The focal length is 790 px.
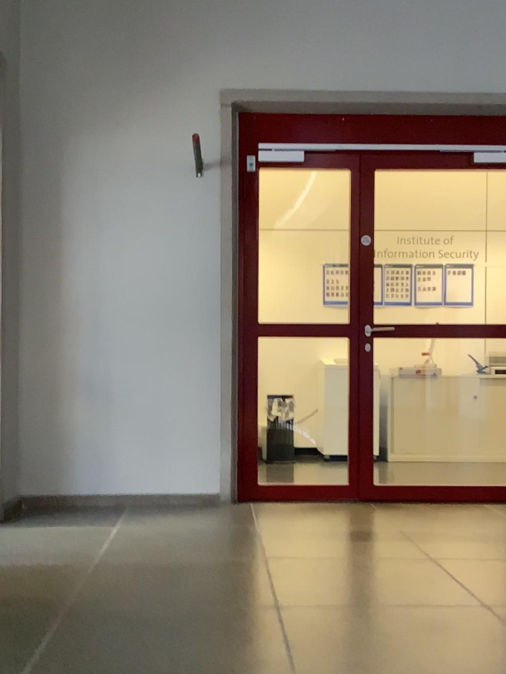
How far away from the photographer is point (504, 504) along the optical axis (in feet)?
15.2

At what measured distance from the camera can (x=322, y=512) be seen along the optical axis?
449 centimetres

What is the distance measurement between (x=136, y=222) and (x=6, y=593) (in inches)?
100

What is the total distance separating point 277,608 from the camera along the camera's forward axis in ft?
8.60

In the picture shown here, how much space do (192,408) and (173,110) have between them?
1.80m

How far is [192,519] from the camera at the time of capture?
13.9ft

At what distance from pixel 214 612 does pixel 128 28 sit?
368 cm

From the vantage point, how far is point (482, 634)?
2.38 meters

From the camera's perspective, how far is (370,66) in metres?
4.91

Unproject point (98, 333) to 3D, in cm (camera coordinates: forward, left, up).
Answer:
(471, 92, 2)

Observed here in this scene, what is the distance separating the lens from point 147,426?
4695 mm

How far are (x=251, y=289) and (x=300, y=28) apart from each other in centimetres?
167

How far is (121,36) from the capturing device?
4863mm

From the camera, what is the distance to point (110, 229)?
4.74m

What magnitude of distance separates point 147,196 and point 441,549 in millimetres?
2638

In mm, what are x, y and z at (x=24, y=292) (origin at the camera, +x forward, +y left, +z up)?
(4720, 1366, 264)

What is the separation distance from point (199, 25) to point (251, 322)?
1.87 m

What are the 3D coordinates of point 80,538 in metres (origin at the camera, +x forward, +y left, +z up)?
(3.74, 0.82, -0.96)
